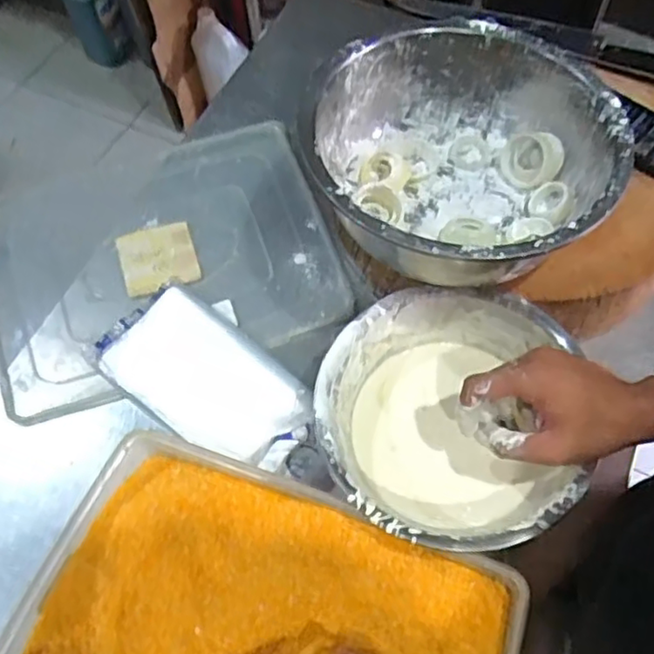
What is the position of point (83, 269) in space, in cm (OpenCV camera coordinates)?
(-25.4, -5.9, 70.1)

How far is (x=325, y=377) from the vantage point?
554 mm

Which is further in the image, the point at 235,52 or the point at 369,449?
the point at 235,52

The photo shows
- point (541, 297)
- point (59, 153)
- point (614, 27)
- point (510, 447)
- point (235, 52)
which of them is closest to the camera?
point (510, 447)

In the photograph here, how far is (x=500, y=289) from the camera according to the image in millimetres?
588

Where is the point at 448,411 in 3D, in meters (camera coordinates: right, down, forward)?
(0.116, 0.080, 0.602)

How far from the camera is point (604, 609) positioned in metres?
0.430

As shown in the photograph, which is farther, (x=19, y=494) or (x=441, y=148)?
(x=441, y=148)

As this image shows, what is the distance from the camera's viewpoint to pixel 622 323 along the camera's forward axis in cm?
65.9

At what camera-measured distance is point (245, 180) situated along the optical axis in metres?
0.766

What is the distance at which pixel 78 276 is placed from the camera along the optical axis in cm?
69.7

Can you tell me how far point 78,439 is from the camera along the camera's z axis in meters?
0.620

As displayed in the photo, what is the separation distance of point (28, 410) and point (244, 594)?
28.3 centimetres

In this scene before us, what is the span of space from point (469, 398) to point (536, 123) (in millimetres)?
308

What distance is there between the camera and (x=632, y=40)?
151.5 cm

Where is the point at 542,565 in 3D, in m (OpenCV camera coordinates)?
(0.192, 0.212, 0.553)

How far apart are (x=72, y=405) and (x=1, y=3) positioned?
194.0cm

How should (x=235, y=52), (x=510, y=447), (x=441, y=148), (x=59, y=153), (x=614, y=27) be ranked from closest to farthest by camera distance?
(x=510, y=447), (x=441, y=148), (x=614, y=27), (x=235, y=52), (x=59, y=153)

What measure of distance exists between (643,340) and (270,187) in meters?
0.446

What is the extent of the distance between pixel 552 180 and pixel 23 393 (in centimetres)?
55.6

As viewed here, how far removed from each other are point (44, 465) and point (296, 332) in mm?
264

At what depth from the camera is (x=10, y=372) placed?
651 mm

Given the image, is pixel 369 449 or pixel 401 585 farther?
pixel 369 449
